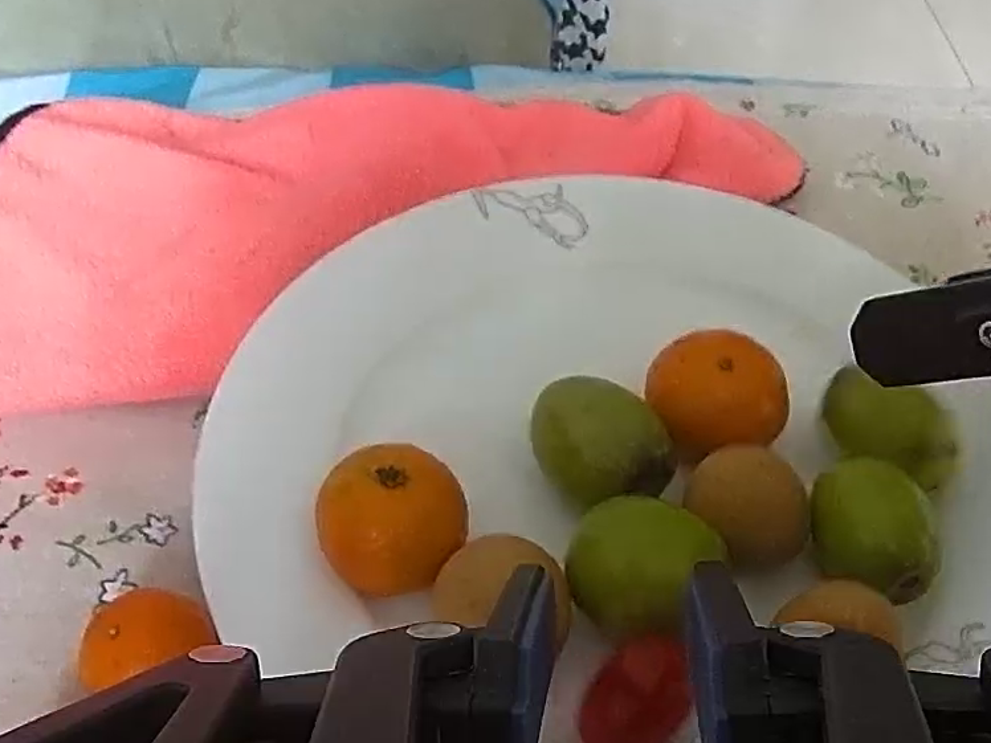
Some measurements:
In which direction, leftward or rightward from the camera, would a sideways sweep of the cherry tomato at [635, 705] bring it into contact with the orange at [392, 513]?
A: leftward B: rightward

A

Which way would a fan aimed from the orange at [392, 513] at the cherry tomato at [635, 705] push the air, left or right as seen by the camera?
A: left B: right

B

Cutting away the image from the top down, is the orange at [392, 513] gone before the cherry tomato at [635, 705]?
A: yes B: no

A

